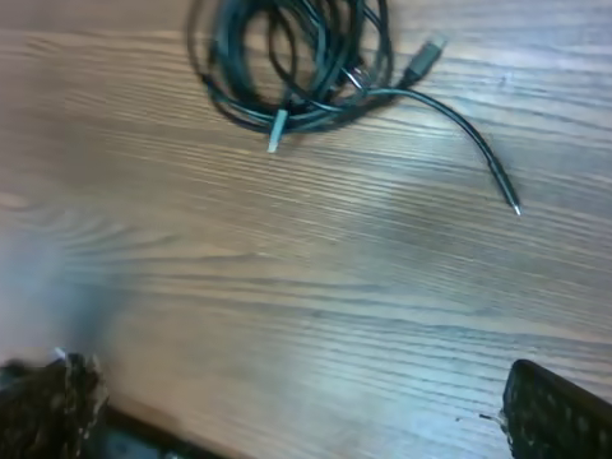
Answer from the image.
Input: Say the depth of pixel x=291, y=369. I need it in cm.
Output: Pixel x=291, y=369 has a depth from the camera of 34.3 centimetres.
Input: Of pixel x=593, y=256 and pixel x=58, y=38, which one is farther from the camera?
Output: Between pixel x=58, y=38 and pixel x=593, y=256, the greater distance from the camera belongs to pixel x=58, y=38.
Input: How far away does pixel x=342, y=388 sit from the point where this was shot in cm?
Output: The z-distance from the camera to pixel x=342, y=388 is 32.8 centimetres.
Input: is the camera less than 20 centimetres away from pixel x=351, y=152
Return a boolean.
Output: False
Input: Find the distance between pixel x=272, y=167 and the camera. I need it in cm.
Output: From the lens, pixel x=272, y=167 is about 31.2 centimetres away.
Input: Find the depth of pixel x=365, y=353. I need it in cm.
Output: Pixel x=365, y=353 sits 31.5 centimetres from the camera.
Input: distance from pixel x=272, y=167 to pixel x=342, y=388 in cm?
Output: The vector from pixel x=272, y=167 to pixel x=342, y=388 has a length of 18.1 centimetres.
